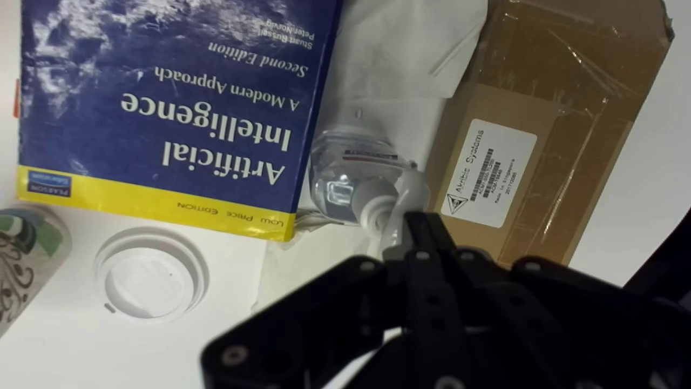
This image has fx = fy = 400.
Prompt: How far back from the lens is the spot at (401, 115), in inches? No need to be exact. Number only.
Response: 13

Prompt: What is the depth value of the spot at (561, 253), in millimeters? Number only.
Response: 328

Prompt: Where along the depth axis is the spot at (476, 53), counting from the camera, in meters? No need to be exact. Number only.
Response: 0.30

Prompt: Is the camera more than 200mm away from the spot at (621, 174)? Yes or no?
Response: yes

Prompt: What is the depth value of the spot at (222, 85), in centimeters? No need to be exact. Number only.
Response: 26

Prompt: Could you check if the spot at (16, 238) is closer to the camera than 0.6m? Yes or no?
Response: yes

